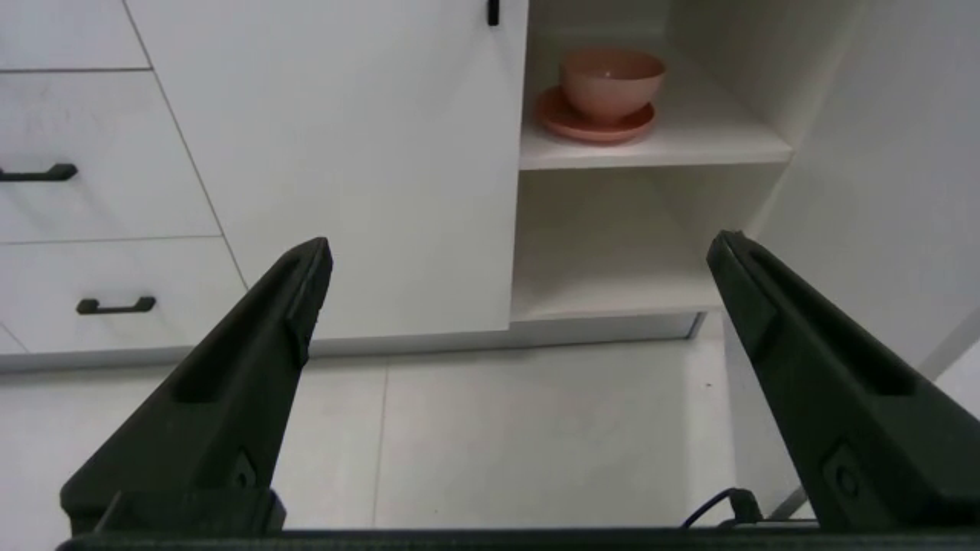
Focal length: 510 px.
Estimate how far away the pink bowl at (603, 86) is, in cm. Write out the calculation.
Physical size ≈ 12.4 cm
Endpoints: (562, 86), (659, 86)
Size in the image = 659 - 562 = 97 px
Distance = focal length * physical size / size in the image = 510 * 12.4 / 97 = 65.2 cm
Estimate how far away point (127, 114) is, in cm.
54.1
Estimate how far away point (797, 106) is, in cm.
64.5
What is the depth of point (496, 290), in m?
0.744
